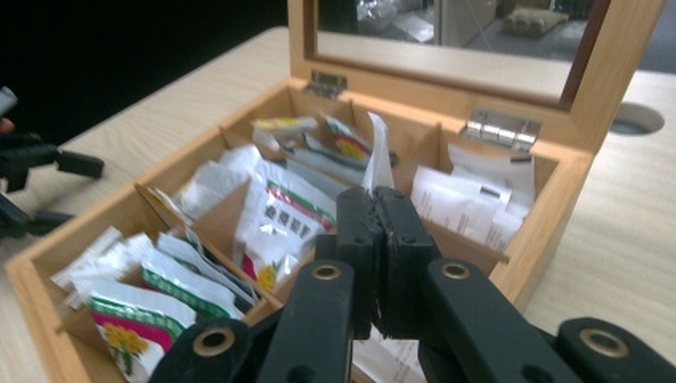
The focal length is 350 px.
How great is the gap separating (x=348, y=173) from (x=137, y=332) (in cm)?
12.5

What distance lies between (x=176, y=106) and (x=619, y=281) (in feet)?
1.645

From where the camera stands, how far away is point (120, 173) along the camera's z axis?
383 millimetres

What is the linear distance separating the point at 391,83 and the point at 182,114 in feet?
1.069

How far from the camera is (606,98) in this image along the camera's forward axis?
0.160 m

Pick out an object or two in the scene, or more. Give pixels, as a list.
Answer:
- white sachet [380,150]

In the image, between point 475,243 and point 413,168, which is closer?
point 475,243

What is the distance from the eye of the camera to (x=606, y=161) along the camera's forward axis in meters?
0.263

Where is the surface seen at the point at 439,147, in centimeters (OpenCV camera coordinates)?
(6.3, -2.7, 21.4)

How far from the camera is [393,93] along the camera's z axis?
0.235 m

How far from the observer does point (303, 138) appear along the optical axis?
22.0 centimetres

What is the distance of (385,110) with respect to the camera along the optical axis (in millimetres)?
231

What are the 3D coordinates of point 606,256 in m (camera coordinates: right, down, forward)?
(0.165, 0.040, 0.211)

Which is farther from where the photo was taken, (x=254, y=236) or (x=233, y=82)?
(x=233, y=82)

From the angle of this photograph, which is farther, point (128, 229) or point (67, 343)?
point (128, 229)

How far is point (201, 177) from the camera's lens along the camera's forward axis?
236 millimetres

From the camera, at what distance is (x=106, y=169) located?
1.289ft

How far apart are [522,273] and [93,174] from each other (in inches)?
16.69
